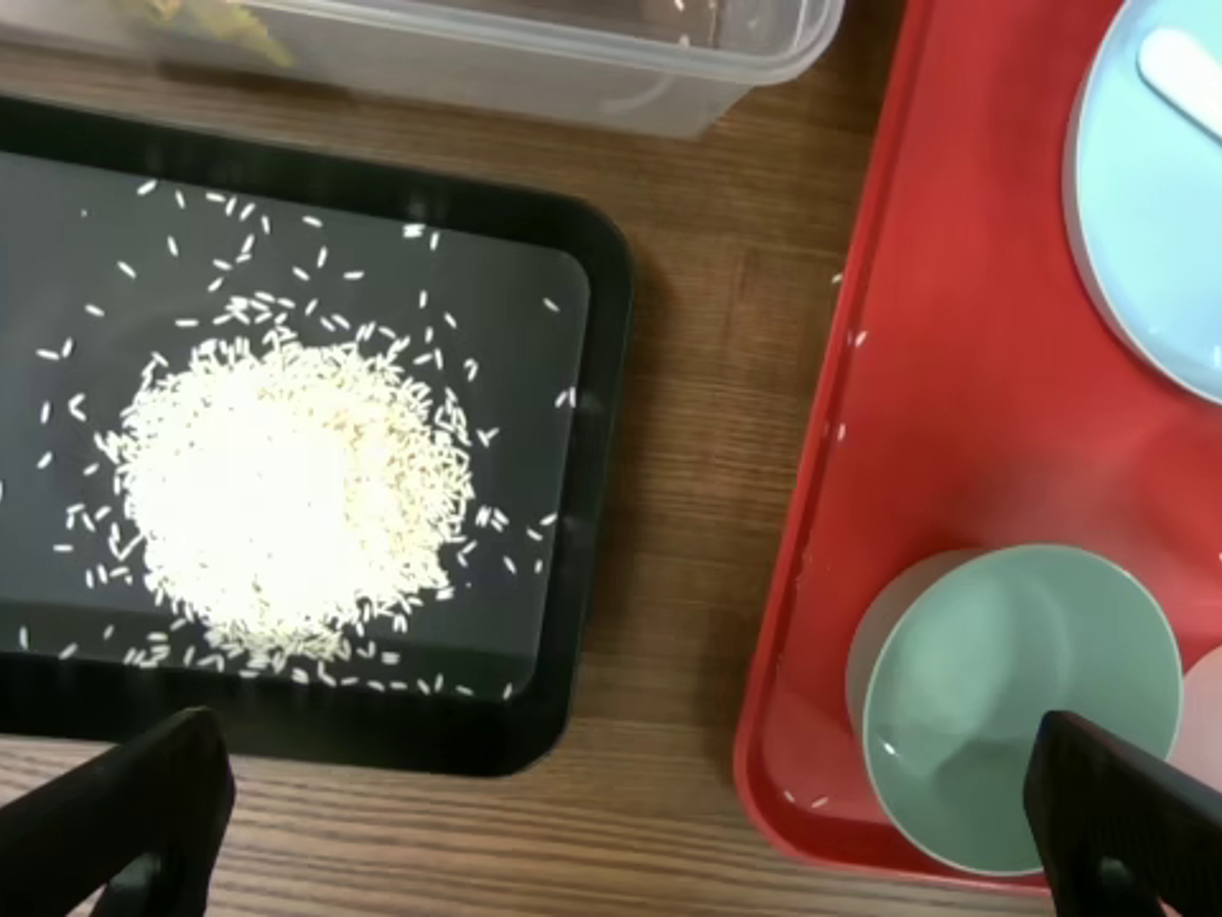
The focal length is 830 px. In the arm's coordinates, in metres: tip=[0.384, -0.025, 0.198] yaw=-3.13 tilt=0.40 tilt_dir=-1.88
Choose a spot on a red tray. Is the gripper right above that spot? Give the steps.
Red tray: at (999, 436)
Where the gripper would land: (557, 508)
Offset right in the image ≈ 0.171 m
Offset up in the image ≈ 0.026 m
Image right, in the arm's axes = (cos(yaw), sin(yaw)) = (cos(-3.13), sin(-3.13)) = (-1.000, -0.012)
Image up, in the arm's axes = (-sin(yaw), cos(yaw)) = (0.012, -1.000)
Move = offset right × image right + offset up × image up = 0.171 × (-1.000, -0.012) + 0.026 × (0.012, -1.000) = (-0.171, -0.028) m
Goal = tip + move = (0.384, -0.025) + (-0.171, -0.028) = (0.213, -0.053) m
Distance to move = √((-0.171)² + (-0.028)²) = 0.173 m
Lined up (within 0.02 m)? 0.173 ≥ 0.02, so no
